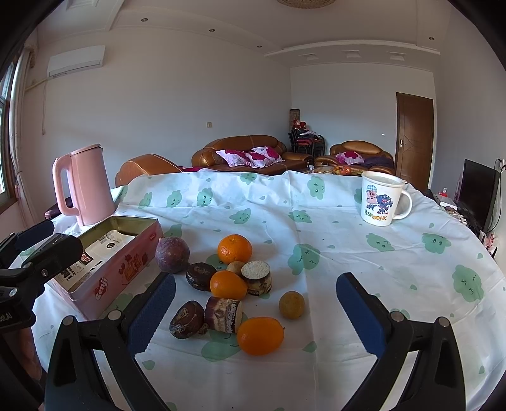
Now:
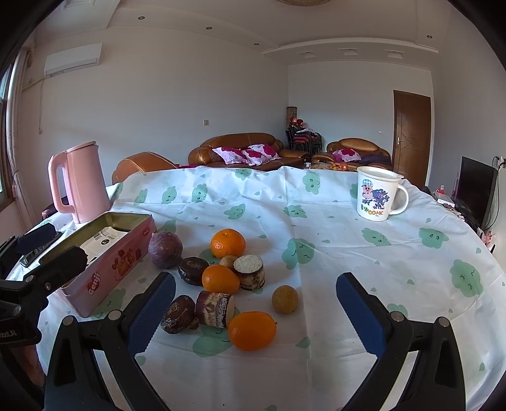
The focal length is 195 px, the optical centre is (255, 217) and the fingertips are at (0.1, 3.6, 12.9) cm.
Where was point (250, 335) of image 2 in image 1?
[258, 340]
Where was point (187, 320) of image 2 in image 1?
[197, 326]
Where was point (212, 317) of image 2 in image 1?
[222, 323]
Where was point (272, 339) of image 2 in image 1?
[279, 344]
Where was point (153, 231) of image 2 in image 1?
[160, 236]
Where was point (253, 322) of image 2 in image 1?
[261, 328]
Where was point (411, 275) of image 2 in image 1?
[414, 280]
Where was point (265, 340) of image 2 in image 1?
[273, 344]
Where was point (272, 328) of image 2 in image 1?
[279, 333]
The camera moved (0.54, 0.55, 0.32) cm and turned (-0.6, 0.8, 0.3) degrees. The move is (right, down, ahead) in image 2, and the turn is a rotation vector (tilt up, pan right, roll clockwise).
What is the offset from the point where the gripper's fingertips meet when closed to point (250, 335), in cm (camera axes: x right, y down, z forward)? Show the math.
Same point in image 1: (258, 340)
Lens distortion: too large to triangulate
Depth by eye ≈ 12.9 cm
Right of the camera ≈ -0.4 cm
Down from the camera ≈ 9.0 cm
From the fingertips = (right, down, depth) - fingertips = (-0.4, 9.0, 12.9) - (0.1, 3.6, 12.9) = (-0.5, 5.4, 0.0) cm
Would the fingertips close on that exact spot? no
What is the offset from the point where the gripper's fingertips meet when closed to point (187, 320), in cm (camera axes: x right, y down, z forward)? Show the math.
Same point in image 1: (197, 326)
Lens distortion: too large to triangulate
Depth by eye ≈ 14.5 cm
Right of the camera ≈ -5.9 cm
Down from the camera ≈ 8.9 cm
From the fingertips = (right, down, depth) - fingertips = (-5.9, 8.9, 14.5) - (0.1, 3.6, 12.9) = (-6.0, 5.3, 1.6) cm
Would the fingertips close on that exact spot? no
